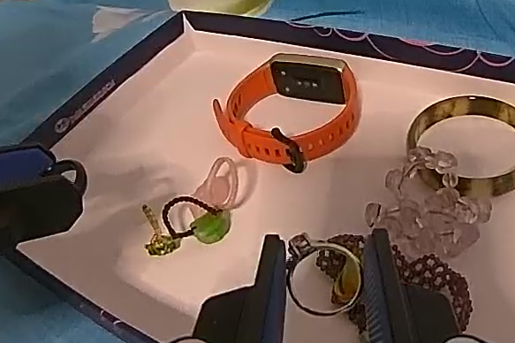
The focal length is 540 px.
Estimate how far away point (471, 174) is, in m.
0.229
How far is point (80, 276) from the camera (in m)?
0.214
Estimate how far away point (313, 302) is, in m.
0.193
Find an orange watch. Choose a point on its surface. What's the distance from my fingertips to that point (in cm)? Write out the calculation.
Where the fingertips would meet: at (325, 266), depth ≈ 12.9 cm
Orange watch: at (306, 78), depth ≈ 27.9 cm
Forward = object depth − fingertip depth = 27.9 − 12.9 = 15.0 cm
Right of the fingertips ≈ -0.9 cm
Down from the fingertips ≈ -5.7 cm
Straight-line distance = √(forward² + right² + down²) = √(15.0² + (-0.9)² + (-5.7)²) = 16.1 cm
